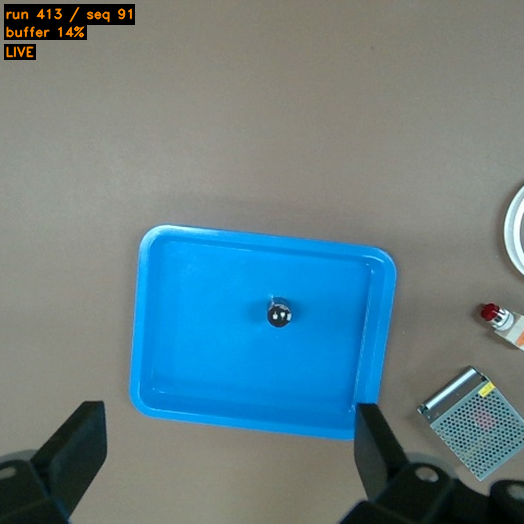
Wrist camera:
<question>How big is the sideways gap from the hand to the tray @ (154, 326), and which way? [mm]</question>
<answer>My estimate is 132 mm left.</answer>
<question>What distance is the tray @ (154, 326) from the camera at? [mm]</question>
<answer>585 mm, roughly.</answer>
